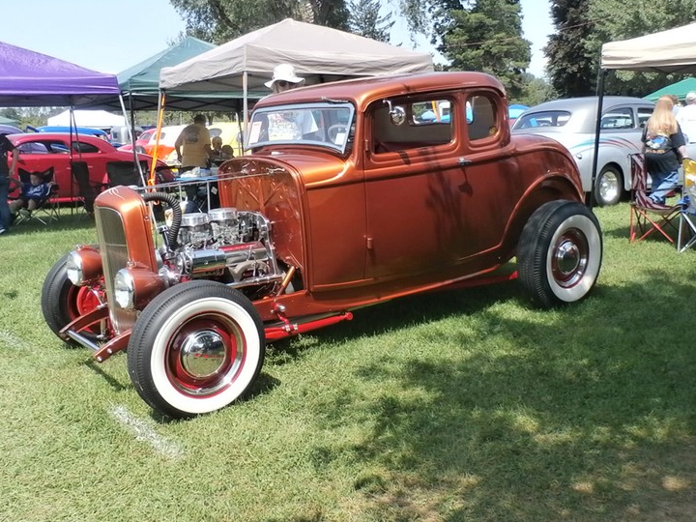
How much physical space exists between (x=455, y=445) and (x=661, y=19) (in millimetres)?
30147

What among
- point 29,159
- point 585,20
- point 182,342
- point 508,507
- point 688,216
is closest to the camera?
point 508,507

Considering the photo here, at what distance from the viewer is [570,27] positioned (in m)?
37.8

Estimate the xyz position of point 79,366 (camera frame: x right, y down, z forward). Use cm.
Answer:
(-185, 73, 488)

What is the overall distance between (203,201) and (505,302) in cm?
263

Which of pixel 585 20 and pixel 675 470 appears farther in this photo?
pixel 585 20

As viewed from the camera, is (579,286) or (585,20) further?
(585,20)

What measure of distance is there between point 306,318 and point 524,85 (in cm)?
4847

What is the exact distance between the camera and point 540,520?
2.93 meters

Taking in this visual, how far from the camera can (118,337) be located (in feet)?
13.8

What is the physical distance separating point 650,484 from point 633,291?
317cm

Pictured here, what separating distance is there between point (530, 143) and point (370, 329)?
1.96 meters

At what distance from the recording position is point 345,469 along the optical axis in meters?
3.40

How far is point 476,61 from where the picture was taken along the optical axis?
47633 millimetres

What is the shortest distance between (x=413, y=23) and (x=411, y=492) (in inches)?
1117

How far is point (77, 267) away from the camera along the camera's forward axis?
4.88m

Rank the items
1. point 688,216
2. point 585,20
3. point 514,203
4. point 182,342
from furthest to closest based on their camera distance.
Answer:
point 585,20
point 688,216
point 514,203
point 182,342

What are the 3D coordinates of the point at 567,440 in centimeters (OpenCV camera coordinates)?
(110, 90, 358)

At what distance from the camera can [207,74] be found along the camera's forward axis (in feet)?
29.8

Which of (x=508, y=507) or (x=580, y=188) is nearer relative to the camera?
(x=508, y=507)

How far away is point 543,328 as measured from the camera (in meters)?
5.23

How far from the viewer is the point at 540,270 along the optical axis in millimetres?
5374

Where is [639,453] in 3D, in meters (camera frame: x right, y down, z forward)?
(1.39, 0.92, 3.43)
